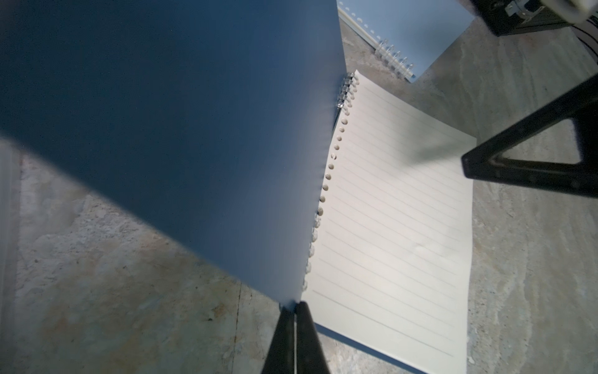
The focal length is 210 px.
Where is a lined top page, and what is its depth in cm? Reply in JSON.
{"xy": [387, 279], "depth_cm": 16.0}
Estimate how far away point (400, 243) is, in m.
0.17
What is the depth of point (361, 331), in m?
0.15
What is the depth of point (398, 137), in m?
0.20
